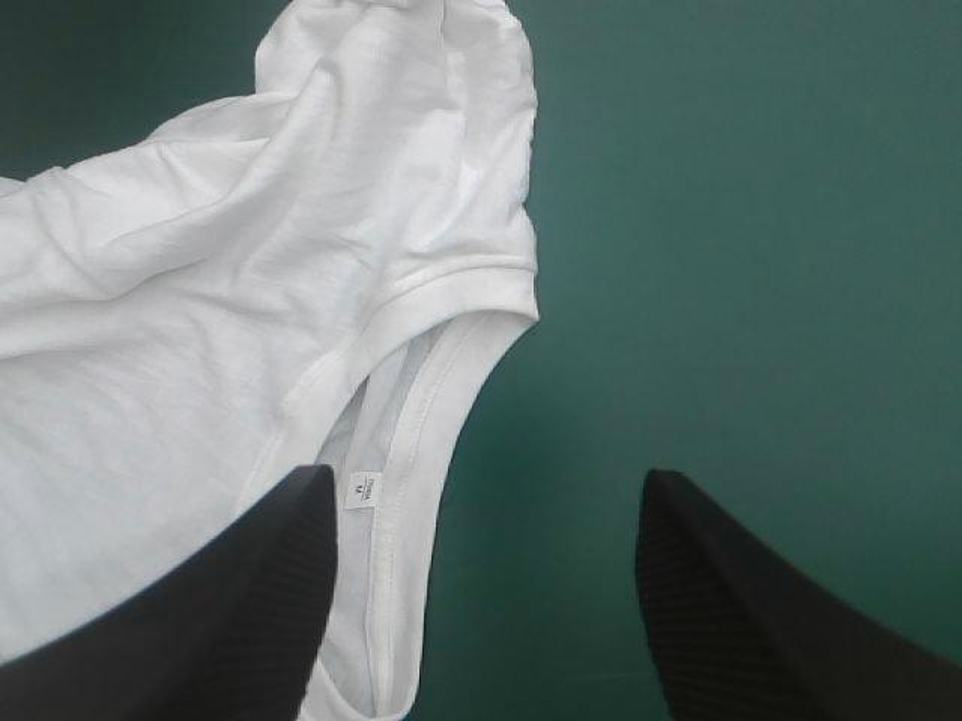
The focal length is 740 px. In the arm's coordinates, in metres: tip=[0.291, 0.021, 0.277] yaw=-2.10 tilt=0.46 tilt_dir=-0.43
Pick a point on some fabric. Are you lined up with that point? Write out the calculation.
Fabric: pixel (281, 284)
Where the gripper would land: (501, 444)
Offset right in the picture ≈ -0.098 m
Offset up in the picture ≈ 0.068 m
Picture right, in the arm's axes = (cos(yaw), sin(yaw)) = (cos(-2.10), sin(-2.10)) = (-0.505, -0.863)
Picture up, in the arm's axes = (-sin(yaw), cos(yaw)) = (0.863, -0.505)
Move = offset right * picture right + offset up * picture up = -0.098 * (-0.505, -0.863) + 0.068 * (0.863, -0.505) = (0.108, 0.050) m
New position = tip + move = (0.291, 0.021) + (0.108, 0.050) = (0.399, 0.071) m
Distance to move = sqrt(0.108^2 + 0.050^2) = 0.119 m
Lined up (within 0.02 m)? 0.119 >= 0.02, so no
